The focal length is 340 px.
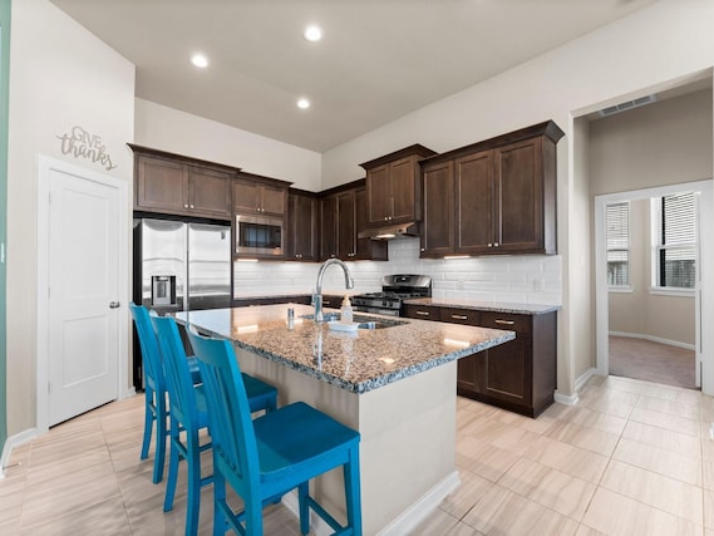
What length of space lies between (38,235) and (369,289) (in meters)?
3.65

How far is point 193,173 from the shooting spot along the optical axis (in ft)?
12.6

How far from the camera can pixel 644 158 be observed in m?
3.89

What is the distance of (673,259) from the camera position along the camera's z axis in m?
5.52

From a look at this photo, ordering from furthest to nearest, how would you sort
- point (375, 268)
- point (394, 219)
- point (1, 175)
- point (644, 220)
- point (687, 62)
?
1. point (644, 220)
2. point (375, 268)
3. point (394, 219)
4. point (687, 62)
5. point (1, 175)

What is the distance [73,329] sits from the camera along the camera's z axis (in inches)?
110

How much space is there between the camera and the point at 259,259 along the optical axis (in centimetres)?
464

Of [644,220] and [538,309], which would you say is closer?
[538,309]

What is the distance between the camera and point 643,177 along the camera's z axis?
3885 millimetres

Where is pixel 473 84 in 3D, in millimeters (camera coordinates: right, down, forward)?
(1271, -2012, 3819)

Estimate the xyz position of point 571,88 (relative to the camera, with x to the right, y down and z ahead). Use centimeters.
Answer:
(192, -162, 317)

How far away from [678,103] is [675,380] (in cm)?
297

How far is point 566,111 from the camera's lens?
10.5 ft

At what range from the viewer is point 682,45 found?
105 inches

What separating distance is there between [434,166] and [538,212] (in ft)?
4.03

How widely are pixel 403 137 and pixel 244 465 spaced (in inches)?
172

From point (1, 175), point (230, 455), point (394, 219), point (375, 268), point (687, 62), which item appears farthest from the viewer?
point (375, 268)

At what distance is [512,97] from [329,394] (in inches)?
138

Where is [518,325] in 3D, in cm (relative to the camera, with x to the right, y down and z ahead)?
(136, 49, 295)

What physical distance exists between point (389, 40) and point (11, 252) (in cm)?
344

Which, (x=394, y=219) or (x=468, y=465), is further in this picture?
(x=394, y=219)

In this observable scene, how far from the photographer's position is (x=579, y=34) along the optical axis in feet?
10.1

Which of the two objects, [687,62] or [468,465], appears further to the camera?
[687,62]
